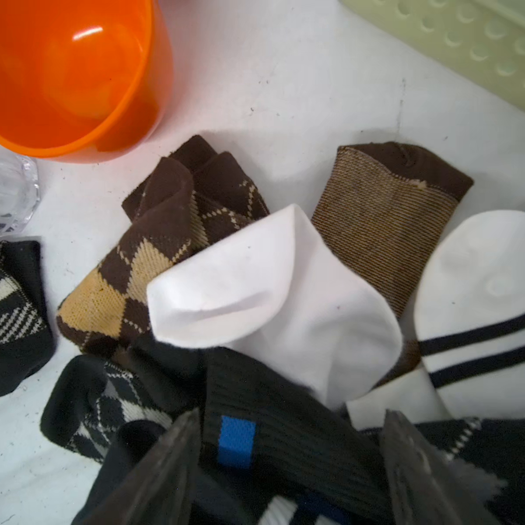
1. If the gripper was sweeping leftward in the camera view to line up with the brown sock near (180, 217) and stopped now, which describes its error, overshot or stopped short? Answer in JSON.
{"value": "stopped short"}
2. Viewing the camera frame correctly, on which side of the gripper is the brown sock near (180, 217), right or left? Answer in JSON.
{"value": "left"}
